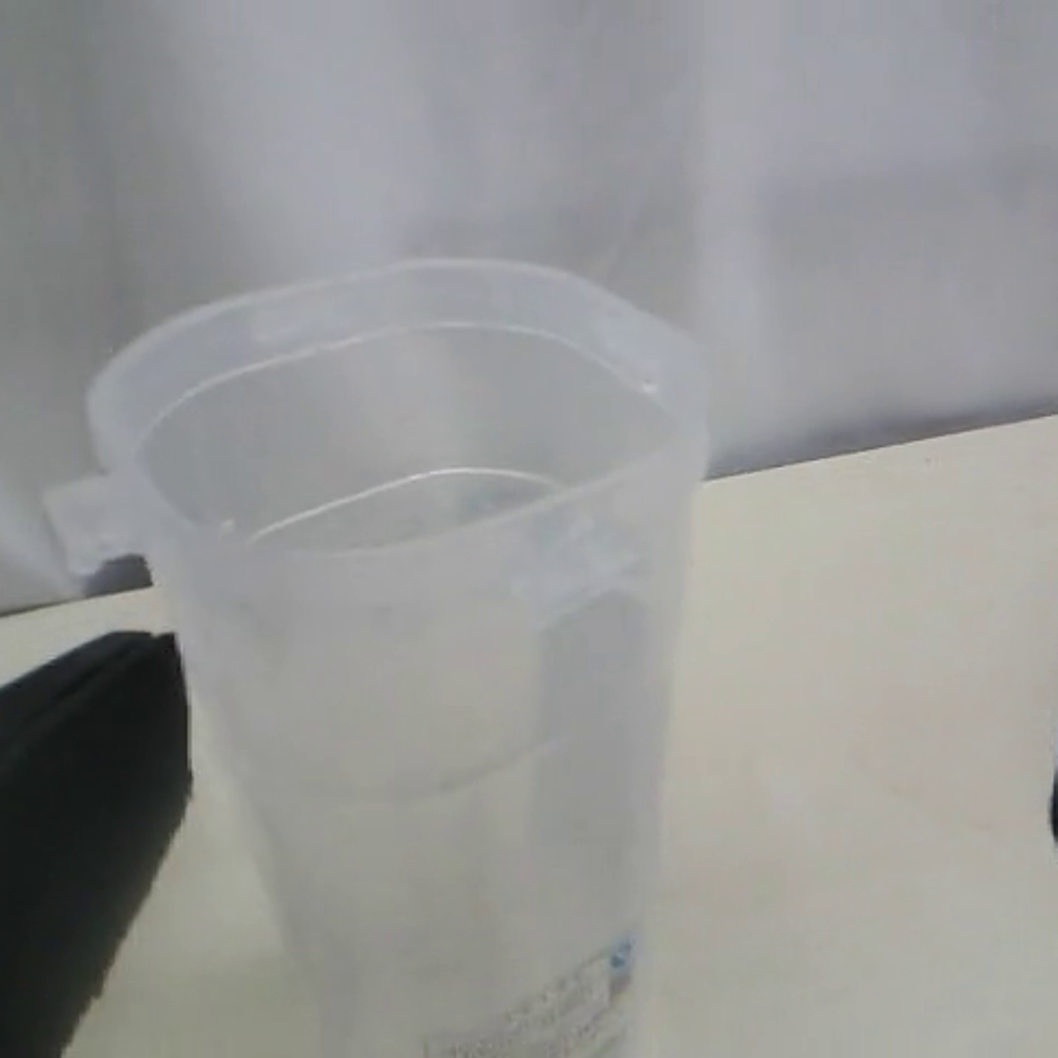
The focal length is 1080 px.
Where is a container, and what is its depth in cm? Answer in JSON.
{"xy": [413, 662], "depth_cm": 12.4}
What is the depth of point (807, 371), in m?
0.430
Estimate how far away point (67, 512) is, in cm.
13.2
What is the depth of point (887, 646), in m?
0.354
